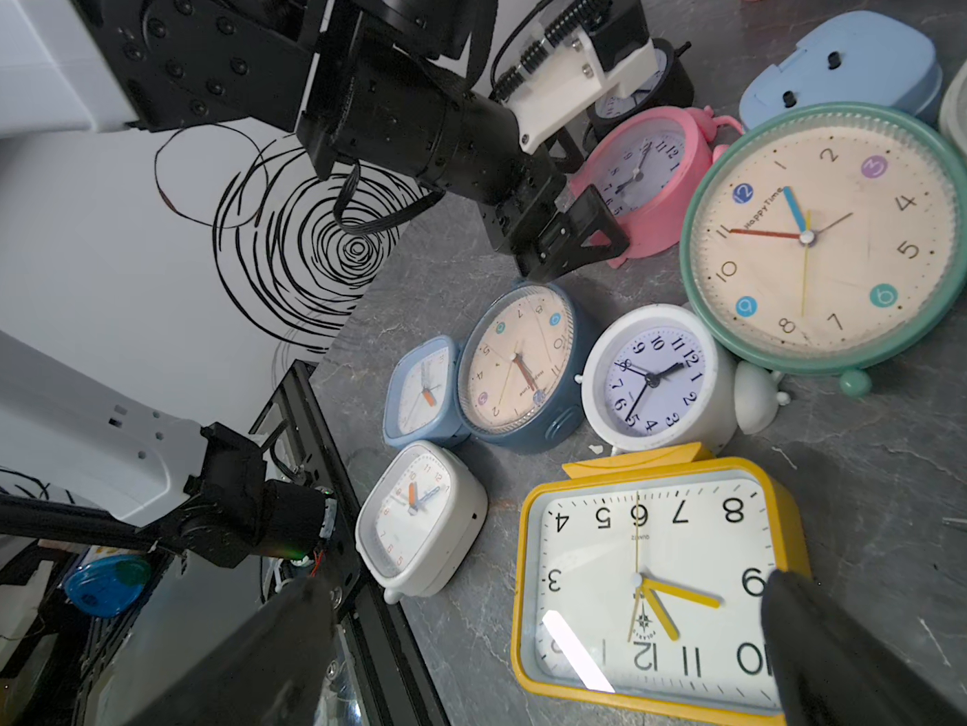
Q: In 3D, how far are the fingertips from the pink alarm clock in m? Leave out the unit.
A: 0.314
